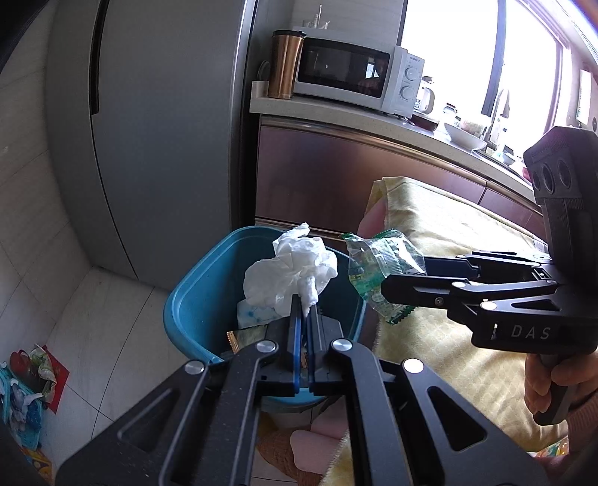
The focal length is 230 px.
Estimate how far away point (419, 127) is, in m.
0.626
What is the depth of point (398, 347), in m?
0.155
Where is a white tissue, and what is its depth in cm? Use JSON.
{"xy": [302, 267], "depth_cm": 13.5}
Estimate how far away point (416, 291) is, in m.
0.114
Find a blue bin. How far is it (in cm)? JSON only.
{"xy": [200, 309], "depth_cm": 24.9}
